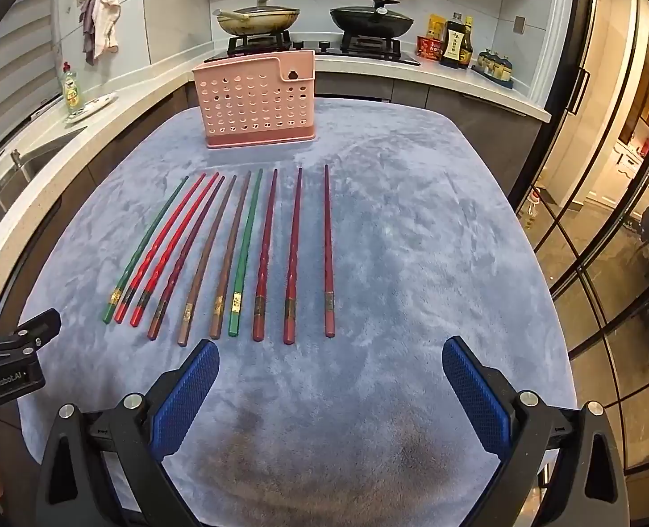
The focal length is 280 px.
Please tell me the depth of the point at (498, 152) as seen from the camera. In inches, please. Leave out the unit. 34.2
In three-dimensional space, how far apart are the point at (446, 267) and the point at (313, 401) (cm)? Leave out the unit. 17.9
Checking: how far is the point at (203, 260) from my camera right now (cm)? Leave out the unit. 26.0
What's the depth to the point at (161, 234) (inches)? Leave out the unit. 11.1
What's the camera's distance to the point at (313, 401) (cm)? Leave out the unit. 18.2
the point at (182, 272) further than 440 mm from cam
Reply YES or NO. NO
